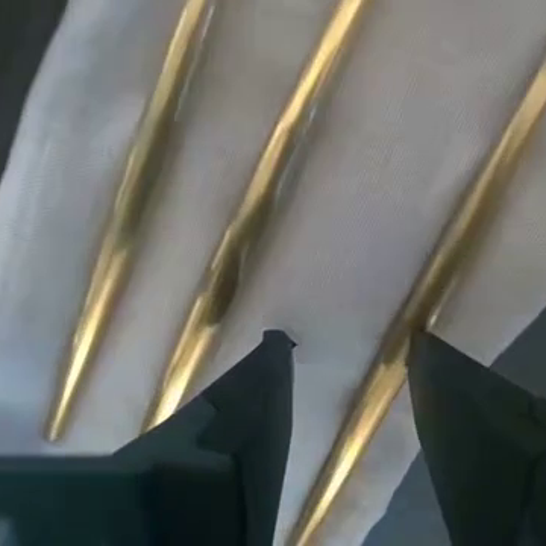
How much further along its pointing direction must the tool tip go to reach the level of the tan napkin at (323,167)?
0.008 meters

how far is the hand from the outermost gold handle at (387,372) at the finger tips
0.010 meters

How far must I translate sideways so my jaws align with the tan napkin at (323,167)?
0.007 meters left

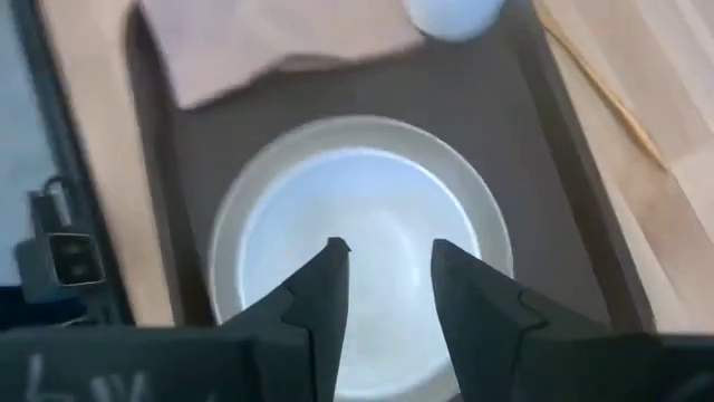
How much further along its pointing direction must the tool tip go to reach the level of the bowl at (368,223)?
0.171 meters

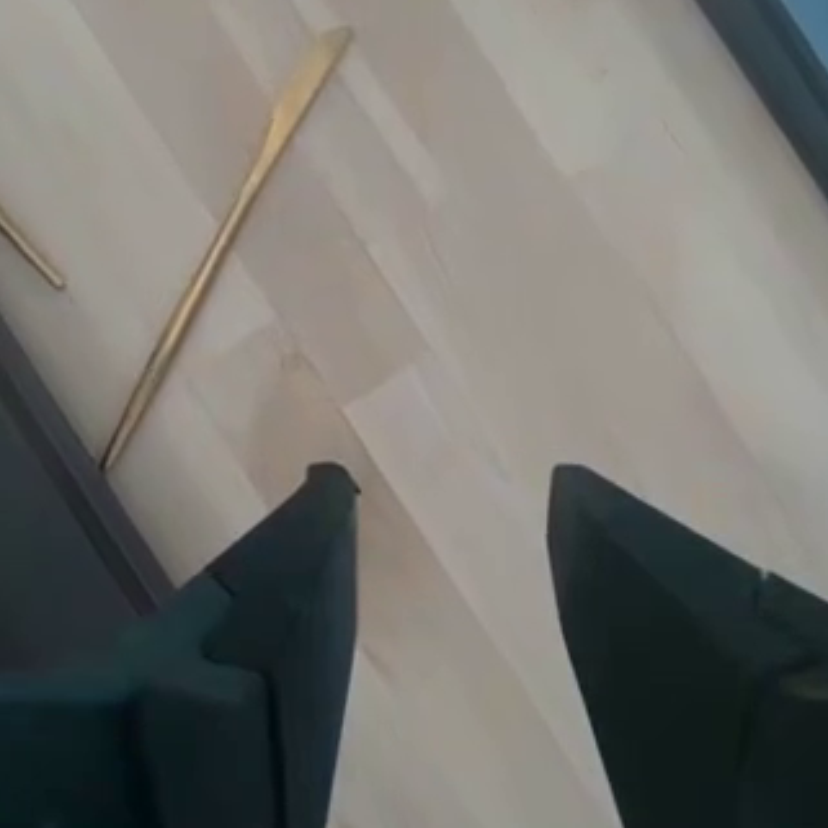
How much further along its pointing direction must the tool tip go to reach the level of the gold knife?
0.254 meters

